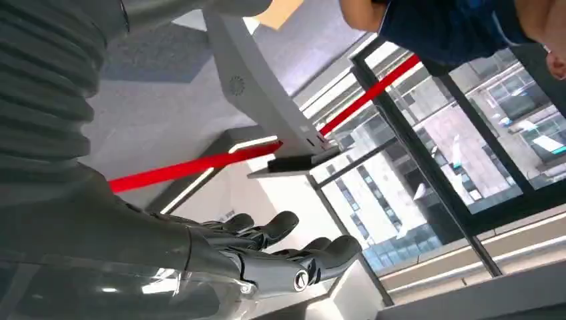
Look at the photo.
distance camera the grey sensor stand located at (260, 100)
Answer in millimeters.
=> Roughly 1267 mm.
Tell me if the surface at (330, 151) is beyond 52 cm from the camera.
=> Yes.
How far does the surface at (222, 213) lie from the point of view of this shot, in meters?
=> Roughly 3.280 m.
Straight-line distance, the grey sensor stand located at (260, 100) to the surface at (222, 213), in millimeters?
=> Roughly 2267 mm.
